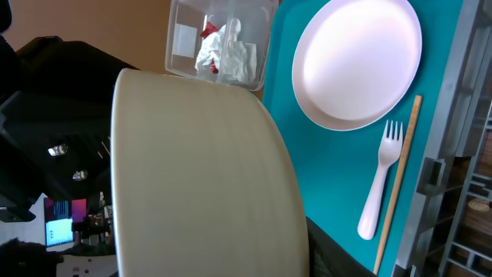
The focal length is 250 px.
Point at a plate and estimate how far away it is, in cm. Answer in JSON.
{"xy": [359, 48], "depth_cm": 33.3}
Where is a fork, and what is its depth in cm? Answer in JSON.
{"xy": [392, 141], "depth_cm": 29.9}
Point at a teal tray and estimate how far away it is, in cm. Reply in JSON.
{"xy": [334, 156], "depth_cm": 37.1}
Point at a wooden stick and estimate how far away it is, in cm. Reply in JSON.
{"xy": [410, 129], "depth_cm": 28.3}
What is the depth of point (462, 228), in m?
0.250
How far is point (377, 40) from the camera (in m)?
0.314
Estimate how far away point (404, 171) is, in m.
0.292
